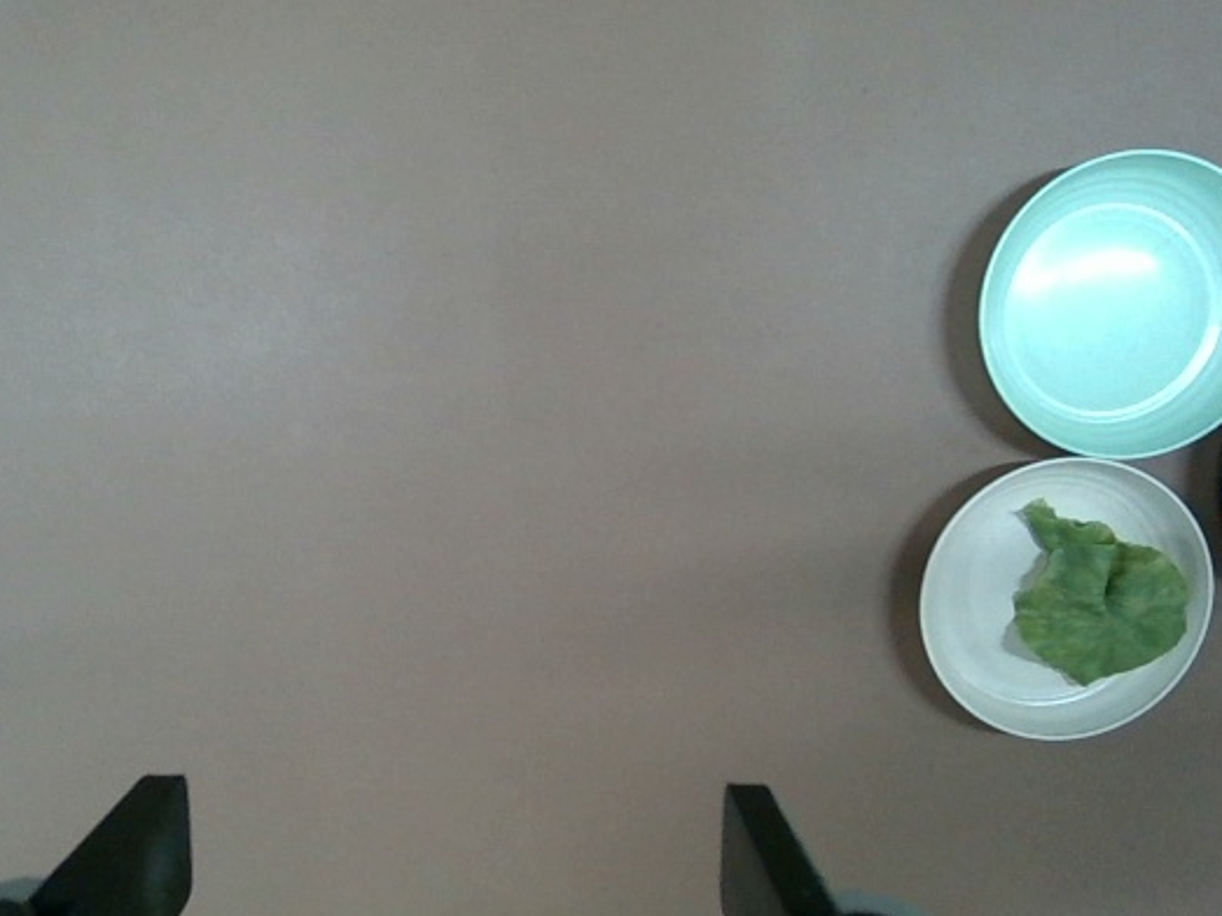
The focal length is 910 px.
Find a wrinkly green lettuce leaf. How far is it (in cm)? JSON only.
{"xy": [1101, 611], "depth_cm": 61.0}
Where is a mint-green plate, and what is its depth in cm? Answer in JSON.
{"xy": [1118, 300], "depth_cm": 59.9}
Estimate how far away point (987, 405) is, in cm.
61.7
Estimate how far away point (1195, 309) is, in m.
0.60
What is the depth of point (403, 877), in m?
0.67
